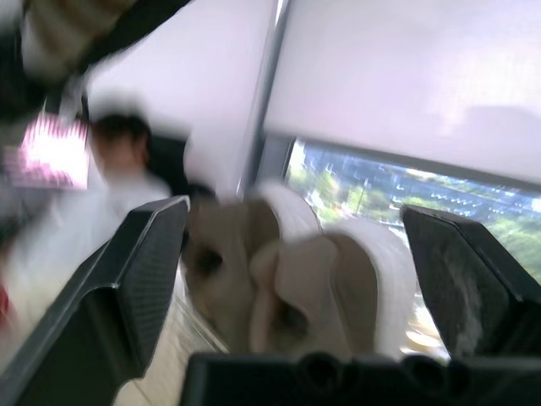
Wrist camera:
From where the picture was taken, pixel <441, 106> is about 79.0 cm away.
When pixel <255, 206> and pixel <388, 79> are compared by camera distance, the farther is pixel <388, 79>.
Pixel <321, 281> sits 21.7 cm from the camera.
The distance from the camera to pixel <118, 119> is 63.1 cm.
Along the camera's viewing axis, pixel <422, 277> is 8.8 cm out.
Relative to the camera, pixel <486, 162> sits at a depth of 74.2 cm.
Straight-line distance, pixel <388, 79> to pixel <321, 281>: 79.6 cm.
